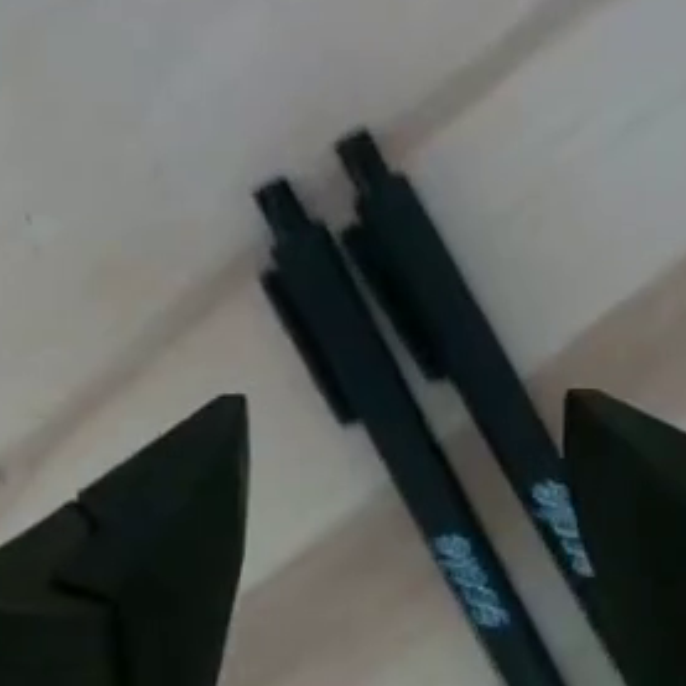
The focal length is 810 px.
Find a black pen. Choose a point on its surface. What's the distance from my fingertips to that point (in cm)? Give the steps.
Where the fingertips would meet: pixel (400, 419), depth ≈ 11.0 cm
Black pen: pixel (395, 243), depth ≈ 13.0 cm
Forward = object depth - fingertip depth = 13.0 - 11.0 = 2.0 cm
Right of the fingertips ≈ 0.1 cm
Down from the fingertips ≈ -2.5 cm
Straight-line distance = √(forward² + right² + down²) = √(2.0² + 0.1² + (-2.5)²) = 3.2 cm
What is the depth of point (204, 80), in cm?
13.1
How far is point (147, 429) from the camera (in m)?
0.141
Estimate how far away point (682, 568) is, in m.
0.077
